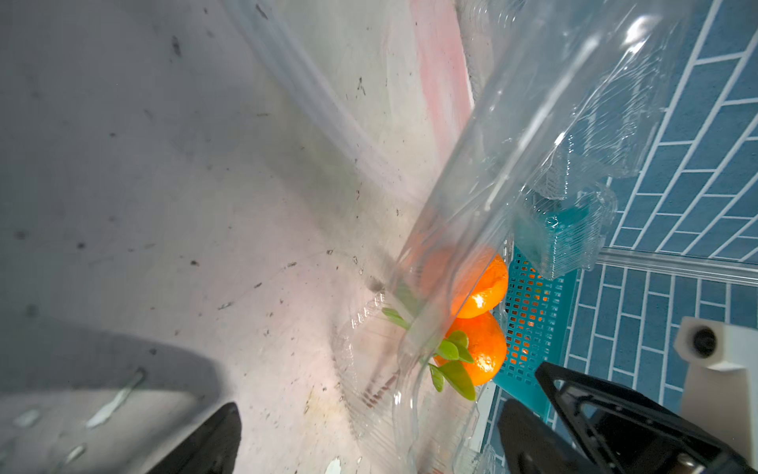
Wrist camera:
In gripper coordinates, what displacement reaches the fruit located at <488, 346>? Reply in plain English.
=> In the end effector's own frame, reaching the fruit located at <488, 346> takes a move of 8.0 cm right, 4.8 cm down and 7.2 cm forward.
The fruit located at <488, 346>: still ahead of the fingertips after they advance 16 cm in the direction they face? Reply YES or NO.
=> NO
